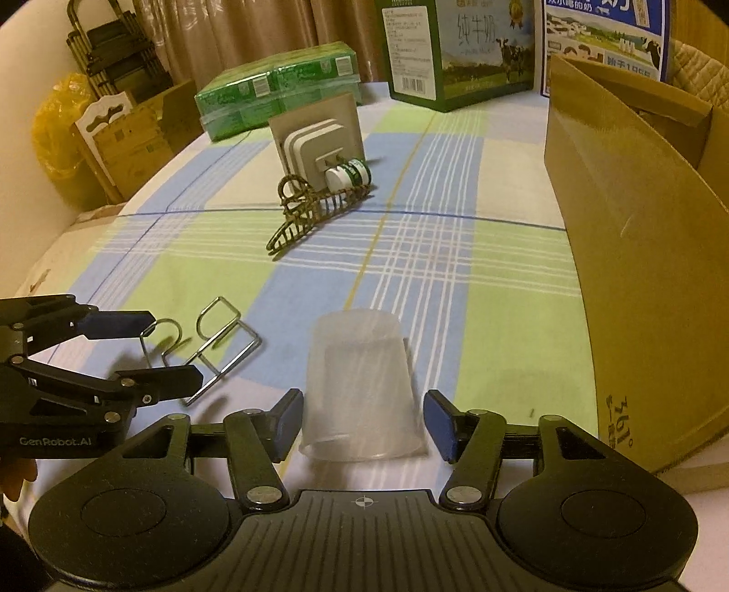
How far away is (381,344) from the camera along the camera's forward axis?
0.154 meters

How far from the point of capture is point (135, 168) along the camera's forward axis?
38.60 inches

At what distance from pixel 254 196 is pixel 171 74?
6.021ft

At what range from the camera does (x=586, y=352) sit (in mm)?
171

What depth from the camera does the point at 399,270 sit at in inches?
9.29

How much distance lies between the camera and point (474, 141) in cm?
35.1

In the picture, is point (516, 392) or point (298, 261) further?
point (298, 261)

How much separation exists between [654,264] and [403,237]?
0.609 feet

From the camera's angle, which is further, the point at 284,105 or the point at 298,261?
the point at 284,105

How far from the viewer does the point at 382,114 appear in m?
0.440

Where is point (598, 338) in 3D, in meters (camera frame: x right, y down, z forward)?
(0.133, 0.013, 0.161)

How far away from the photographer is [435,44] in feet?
1.114

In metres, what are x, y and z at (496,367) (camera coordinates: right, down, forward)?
(0.073, 0.029, 0.177)

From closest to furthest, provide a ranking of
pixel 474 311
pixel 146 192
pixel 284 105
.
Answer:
1. pixel 474 311
2. pixel 146 192
3. pixel 284 105

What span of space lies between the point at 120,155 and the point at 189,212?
105.2 cm

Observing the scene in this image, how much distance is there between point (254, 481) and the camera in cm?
6.1

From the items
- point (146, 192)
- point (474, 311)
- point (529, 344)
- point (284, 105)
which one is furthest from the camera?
point (284, 105)

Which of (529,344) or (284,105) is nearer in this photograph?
(529,344)

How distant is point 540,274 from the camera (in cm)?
21.5

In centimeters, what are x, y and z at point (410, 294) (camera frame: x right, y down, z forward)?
(3.0, -1.3, 22.0)

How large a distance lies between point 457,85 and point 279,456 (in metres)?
0.505

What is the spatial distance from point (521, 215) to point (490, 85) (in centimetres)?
33.7

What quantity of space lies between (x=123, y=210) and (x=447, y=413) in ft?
1.740
